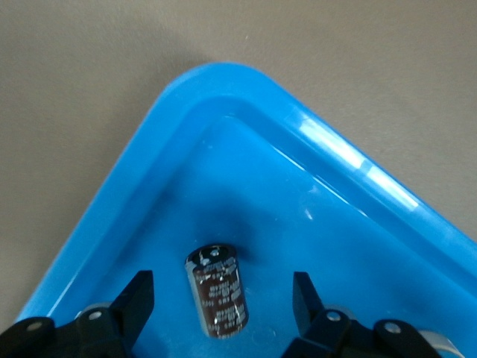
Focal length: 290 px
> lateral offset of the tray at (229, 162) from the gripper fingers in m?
Should be 0.004 meters right.
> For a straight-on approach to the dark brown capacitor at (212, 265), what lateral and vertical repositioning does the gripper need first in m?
Move 0.005 meters left and 0.018 meters up.
